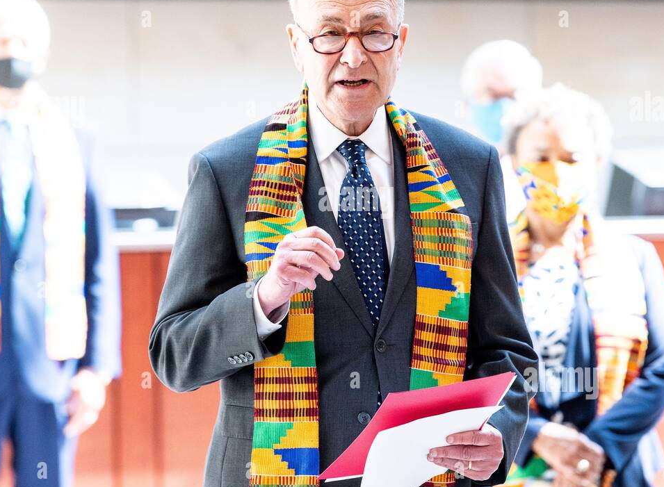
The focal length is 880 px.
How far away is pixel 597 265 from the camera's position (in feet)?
10.6

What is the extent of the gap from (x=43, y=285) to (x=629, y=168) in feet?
8.95

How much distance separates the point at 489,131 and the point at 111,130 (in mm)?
2260

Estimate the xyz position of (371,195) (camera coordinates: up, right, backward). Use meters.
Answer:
(0.10, 0.08, -1.75)

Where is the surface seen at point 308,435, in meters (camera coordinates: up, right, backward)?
(-0.37, -0.05, -1.72)

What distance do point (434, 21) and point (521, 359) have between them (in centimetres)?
342

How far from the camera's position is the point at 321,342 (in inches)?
67.3

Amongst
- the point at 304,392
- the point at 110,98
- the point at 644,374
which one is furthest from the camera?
the point at 110,98

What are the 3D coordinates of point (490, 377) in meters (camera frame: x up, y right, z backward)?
(-0.23, 0.27, -1.49)

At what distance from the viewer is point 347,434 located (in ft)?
5.57

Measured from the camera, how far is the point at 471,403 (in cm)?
150

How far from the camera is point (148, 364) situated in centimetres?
355

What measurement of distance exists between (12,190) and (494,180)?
85.5 inches

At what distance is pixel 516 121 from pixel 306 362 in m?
1.95

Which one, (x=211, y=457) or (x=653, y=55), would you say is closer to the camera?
(x=211, y=457)

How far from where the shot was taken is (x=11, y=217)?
3336 mm

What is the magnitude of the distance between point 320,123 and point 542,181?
1.70m

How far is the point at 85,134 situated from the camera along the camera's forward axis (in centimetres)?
345

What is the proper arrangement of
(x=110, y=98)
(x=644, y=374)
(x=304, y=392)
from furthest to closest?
(x=110, y=98) > (x=644, y=374) > (x=304, y=392)

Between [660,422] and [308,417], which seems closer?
[308,417]

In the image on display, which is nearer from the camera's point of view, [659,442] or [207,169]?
[207,169]

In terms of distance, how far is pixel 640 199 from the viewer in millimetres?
3949

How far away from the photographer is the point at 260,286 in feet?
5.07
